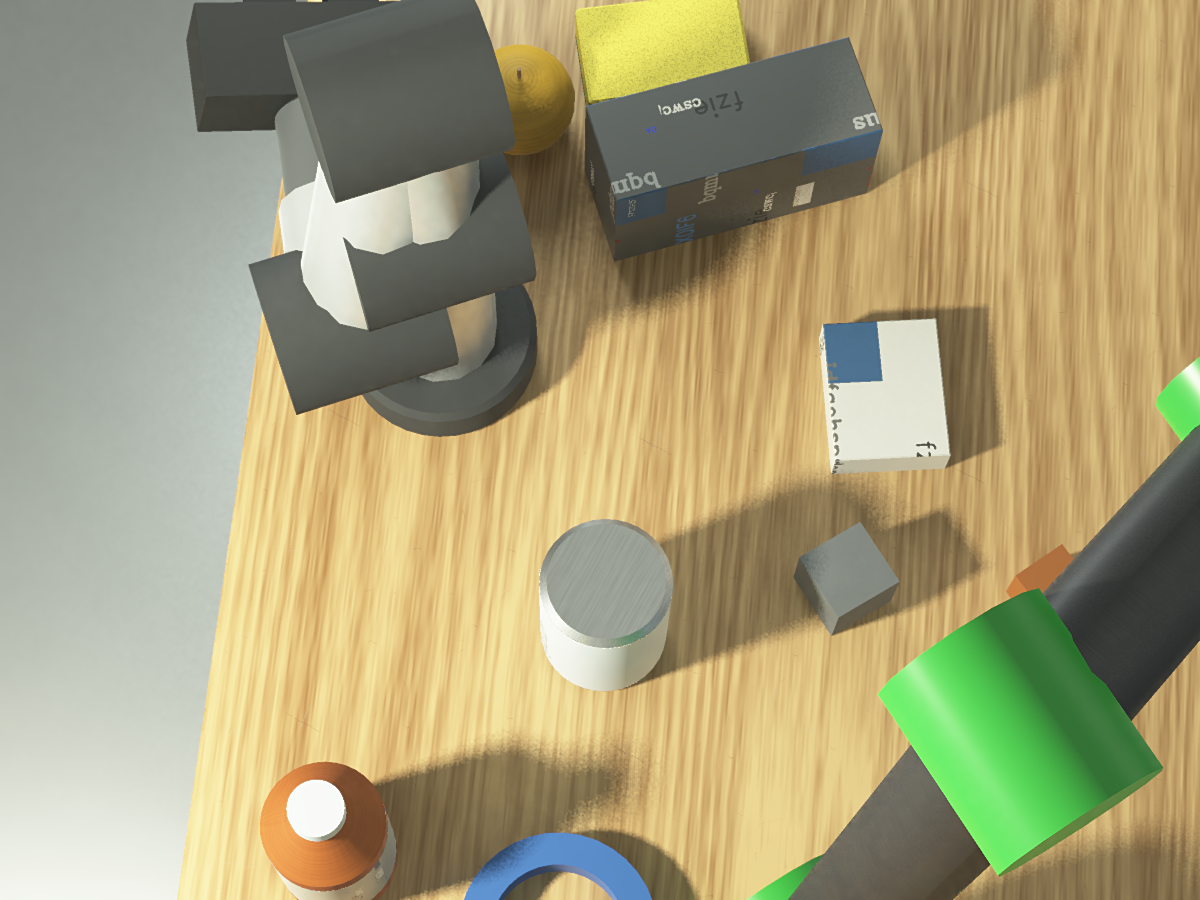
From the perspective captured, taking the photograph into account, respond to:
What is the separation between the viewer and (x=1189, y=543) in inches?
38.22

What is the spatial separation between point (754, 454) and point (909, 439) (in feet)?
0.310

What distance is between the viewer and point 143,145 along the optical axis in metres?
2.437

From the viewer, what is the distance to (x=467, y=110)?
4.194ft

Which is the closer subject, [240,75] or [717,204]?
[240,75]

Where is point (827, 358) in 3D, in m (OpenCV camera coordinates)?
(0.137, -0.055, 1.548)

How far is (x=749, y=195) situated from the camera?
1.560m

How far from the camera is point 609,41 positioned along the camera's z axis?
1.608 metres

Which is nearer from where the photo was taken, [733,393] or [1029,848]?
[1029,848]

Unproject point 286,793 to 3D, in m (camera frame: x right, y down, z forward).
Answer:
(-0.167, 0.183, 1.370)

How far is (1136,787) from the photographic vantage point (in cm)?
93.9

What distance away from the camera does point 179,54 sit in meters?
2.469

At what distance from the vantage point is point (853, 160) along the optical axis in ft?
5.106

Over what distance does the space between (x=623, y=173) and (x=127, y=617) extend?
940mm

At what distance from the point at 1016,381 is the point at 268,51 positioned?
493mm

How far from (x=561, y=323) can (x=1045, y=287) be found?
30.1 cm

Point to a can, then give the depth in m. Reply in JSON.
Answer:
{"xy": [605, 604], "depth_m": 1.411}

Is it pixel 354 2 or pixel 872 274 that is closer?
pixel 354 2

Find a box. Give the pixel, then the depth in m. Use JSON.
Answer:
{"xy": [731, 148], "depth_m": 1.521}
